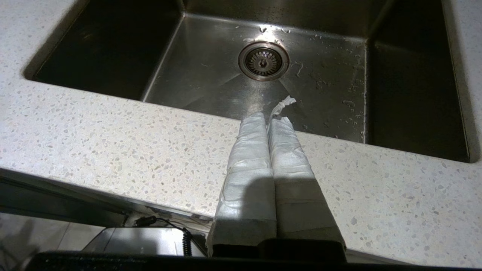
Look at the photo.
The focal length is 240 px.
**Question:** need width of the drain strainer located at <263, 60>
No need to be exact.
**Answer:** Close to 5 inches.

**Question:** Compute the depth of the drain strainer located at <263, 60> in camera coordinates. No need to be exact.
**Answer:** Estimated at 22 inches.

